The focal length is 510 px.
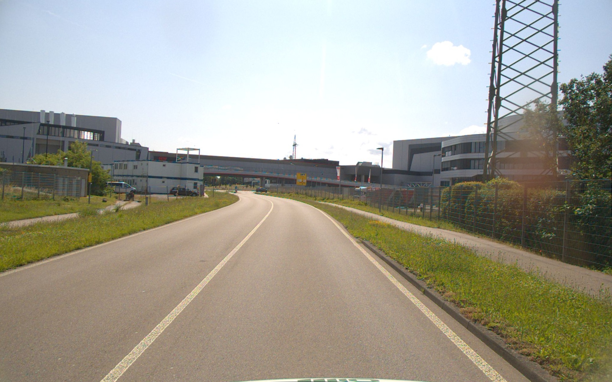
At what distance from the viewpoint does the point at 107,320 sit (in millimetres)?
5987

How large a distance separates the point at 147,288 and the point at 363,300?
335cm

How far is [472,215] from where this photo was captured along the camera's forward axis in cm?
2122

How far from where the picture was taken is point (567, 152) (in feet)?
51.5

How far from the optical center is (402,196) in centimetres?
4003

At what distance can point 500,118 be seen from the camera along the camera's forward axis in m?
31.6

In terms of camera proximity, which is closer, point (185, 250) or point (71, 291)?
point (71, 291)

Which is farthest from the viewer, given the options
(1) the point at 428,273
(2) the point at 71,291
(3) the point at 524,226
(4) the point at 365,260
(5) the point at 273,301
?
(3) the point at 524,226

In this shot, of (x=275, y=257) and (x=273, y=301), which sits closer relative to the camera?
(x=273, y=301)

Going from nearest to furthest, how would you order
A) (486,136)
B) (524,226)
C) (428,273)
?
(428,273)
(524,226)
(486,136)

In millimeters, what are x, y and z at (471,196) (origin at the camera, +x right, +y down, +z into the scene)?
(6669, 354, 21365)

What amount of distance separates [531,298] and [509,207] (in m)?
12.5

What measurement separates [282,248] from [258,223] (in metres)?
9.25

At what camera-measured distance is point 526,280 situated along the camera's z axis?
844 centimetres

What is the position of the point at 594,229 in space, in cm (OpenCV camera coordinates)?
(714, 100, 1295)

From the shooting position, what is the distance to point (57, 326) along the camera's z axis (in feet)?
18.7

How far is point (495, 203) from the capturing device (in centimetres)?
1819

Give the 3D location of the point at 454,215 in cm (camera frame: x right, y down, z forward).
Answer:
(684, 124, 2456)

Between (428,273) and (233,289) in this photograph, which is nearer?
(233,289)

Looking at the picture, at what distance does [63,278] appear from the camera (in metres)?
8.40

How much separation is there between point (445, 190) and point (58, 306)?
22.7 meters

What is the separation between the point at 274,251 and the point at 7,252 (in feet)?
18.8

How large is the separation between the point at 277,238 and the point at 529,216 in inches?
319
